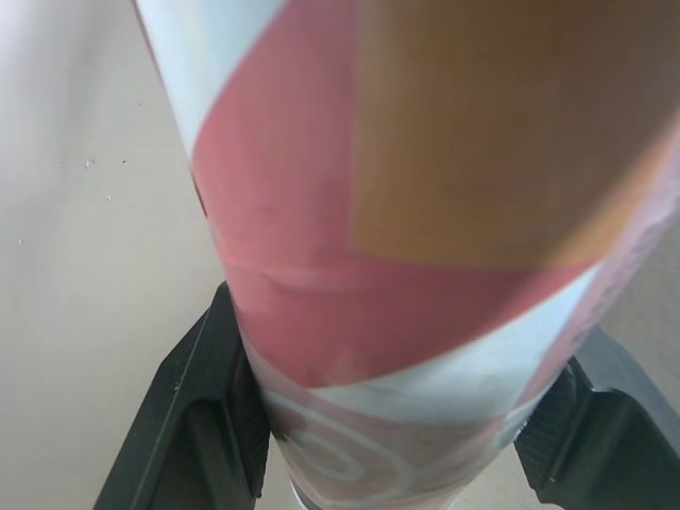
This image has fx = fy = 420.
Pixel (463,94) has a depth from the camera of 40 mm.
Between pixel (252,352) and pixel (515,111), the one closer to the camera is pixel (515,111).
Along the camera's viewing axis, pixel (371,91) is 41 mm out.
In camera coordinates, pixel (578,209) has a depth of 46 mm.
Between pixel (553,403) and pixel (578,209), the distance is 35 mm.
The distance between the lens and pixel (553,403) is 65 mm.
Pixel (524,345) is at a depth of 59 mm.
